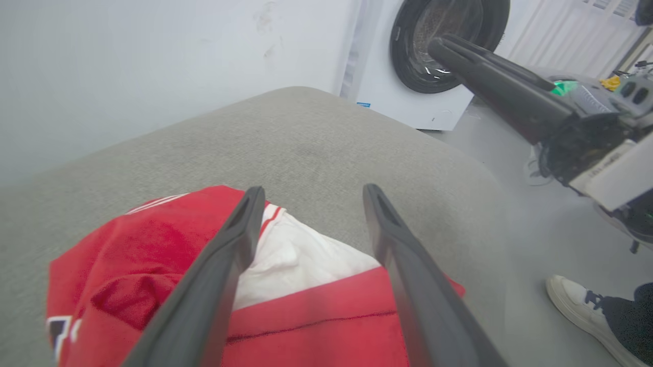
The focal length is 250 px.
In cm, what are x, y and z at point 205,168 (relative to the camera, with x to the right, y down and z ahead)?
(-14.9, -1.0, 31.0)

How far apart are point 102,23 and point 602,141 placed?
1.888 ft

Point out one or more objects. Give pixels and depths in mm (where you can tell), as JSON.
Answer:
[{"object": "white washer", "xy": [398, 96], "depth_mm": 1043}, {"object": "tiny blue label", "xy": [363, 104]}, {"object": "floor", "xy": [535, 230]}]

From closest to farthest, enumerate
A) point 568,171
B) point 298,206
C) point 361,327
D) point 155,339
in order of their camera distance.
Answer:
point 155,339 < point 568,171 < point 361,327 < point 298,206

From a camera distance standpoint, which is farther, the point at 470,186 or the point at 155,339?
the point at 470,186

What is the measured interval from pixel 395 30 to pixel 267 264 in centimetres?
90.4

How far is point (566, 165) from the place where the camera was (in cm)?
14.3

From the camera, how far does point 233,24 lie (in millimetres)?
514

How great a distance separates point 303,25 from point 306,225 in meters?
0.604

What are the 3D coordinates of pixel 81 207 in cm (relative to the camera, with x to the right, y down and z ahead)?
(-24.0, 3.0, 23.6)

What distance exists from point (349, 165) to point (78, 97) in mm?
438

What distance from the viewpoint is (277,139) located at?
0.399 meters

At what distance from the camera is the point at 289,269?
0.729ft

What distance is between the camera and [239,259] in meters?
0.079

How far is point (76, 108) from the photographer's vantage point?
1.242 ft

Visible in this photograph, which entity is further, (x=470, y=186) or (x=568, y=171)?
(x=470, y=186)

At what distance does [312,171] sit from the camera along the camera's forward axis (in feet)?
1.137

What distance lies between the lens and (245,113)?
452 millimetres
